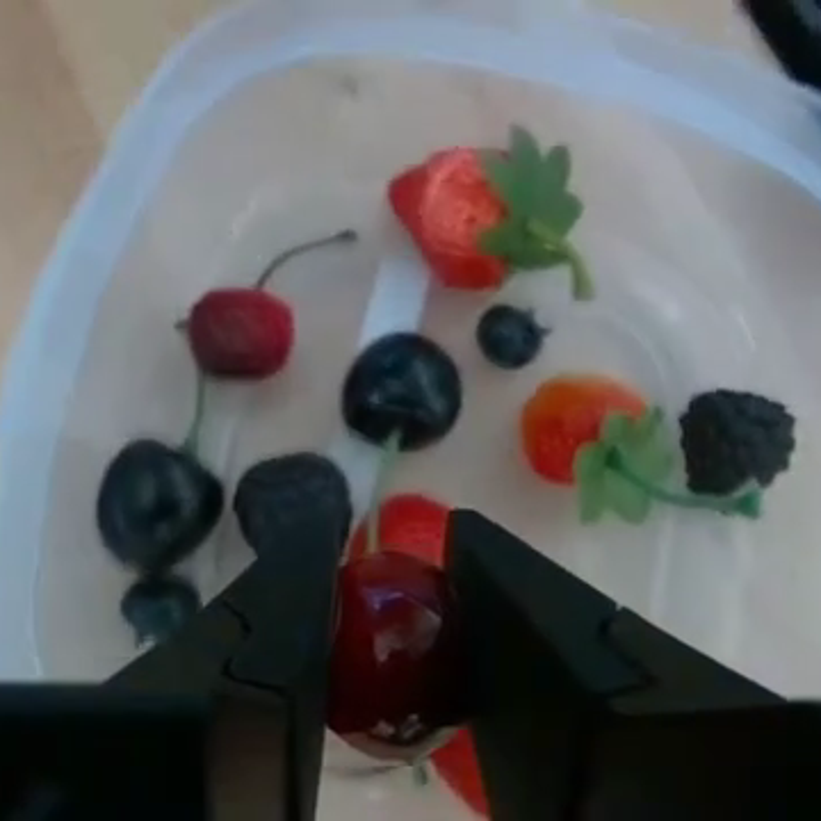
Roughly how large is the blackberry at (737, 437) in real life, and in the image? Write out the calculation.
Real size ≈ 2.0 cm
Endpoints: (737, 391), (737, 489)
Size in the image = 489 − 391 = 98 px
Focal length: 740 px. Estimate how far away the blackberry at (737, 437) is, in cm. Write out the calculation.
Depth = focal length × real size ÷ size in the image = 740 × 2.0 ÷ 98 = 15.1 cm
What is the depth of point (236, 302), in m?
0.159
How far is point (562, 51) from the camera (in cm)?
19.9
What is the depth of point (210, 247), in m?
0.176
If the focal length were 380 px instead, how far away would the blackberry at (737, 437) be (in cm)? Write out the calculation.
Depth = focal length × real size ÷ size in the image = 380 × 2.0 ÷ 98 = 7.8 cm
